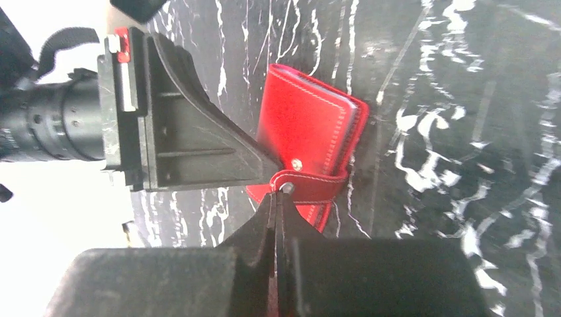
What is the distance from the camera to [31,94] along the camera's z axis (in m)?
0.185

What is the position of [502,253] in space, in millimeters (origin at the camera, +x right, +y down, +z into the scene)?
(98, 41, 125)

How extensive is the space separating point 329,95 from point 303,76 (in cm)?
2.8

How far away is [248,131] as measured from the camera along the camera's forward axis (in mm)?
248

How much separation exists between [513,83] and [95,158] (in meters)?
0.238

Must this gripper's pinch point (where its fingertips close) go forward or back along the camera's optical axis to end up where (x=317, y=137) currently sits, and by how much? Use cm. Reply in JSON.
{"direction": "forward", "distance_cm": 1.9}

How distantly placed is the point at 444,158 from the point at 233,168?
0.123 metres

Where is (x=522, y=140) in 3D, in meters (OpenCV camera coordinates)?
(0.096, -0.008, 0.113)

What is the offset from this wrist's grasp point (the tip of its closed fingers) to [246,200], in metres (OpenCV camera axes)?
(-0.031, 0.018, 0.122)

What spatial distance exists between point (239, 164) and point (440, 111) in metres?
0.121

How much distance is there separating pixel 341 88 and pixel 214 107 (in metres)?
0.086

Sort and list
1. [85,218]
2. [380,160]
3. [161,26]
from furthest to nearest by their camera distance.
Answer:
[85,218]
[161,26]
[380,160]

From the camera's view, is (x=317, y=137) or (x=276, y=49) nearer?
(x=317, y=137)

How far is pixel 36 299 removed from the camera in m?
0.612

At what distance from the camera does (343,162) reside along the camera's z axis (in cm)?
17.0

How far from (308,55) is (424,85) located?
0.077 metres

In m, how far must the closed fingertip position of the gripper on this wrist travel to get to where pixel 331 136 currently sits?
0.046

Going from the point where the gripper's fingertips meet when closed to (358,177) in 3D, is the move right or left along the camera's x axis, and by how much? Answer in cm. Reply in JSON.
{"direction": "right", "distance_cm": 4.9}

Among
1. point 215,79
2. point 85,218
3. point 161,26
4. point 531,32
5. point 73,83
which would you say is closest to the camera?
point 531,32

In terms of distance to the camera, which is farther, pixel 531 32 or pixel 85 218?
pixel 85 218

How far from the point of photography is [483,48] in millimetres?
117

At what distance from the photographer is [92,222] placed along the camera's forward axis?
2.111ft

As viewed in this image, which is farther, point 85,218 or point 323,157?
point 85,218

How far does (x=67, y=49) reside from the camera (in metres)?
0.175

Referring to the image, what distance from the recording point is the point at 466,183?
0.429 feet

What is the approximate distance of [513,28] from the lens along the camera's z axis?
0.357ft

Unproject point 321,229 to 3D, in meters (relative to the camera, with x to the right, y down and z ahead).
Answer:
(0.028, 0.048, 0.203)
